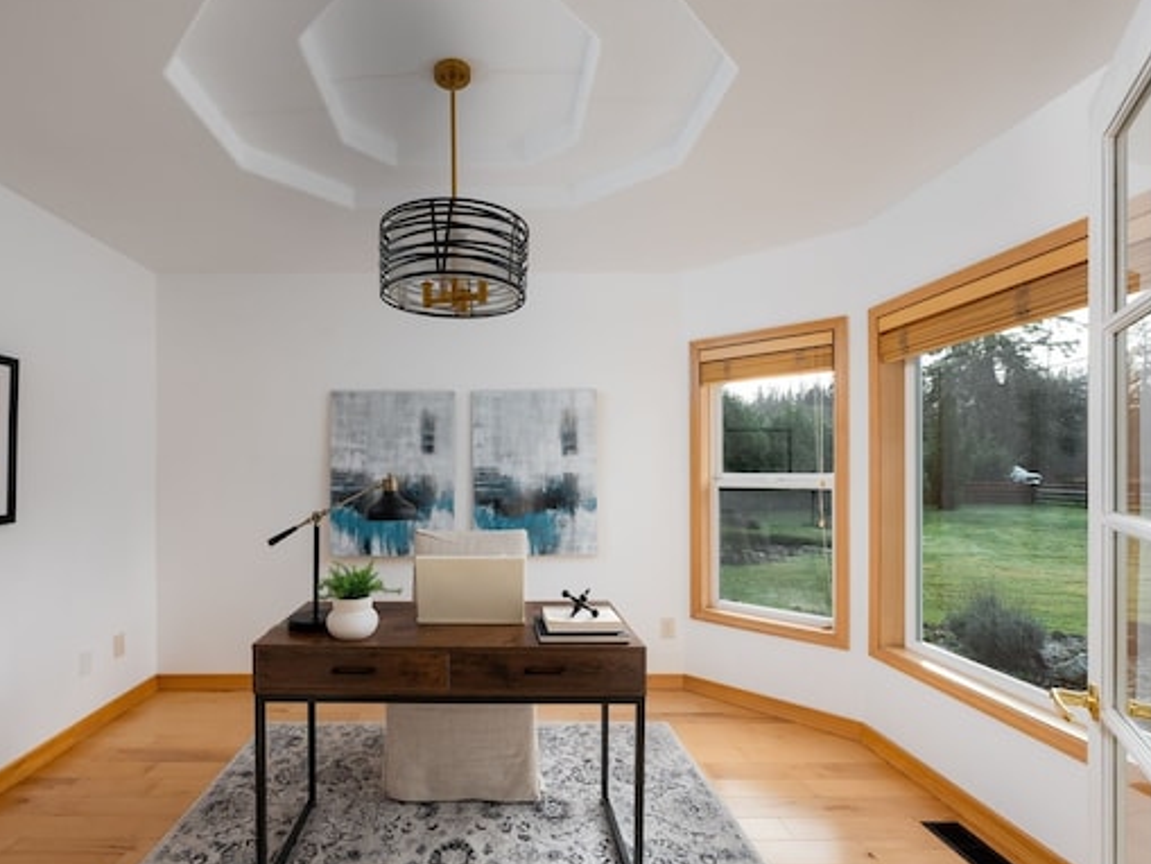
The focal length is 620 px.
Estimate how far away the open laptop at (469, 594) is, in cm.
202.3
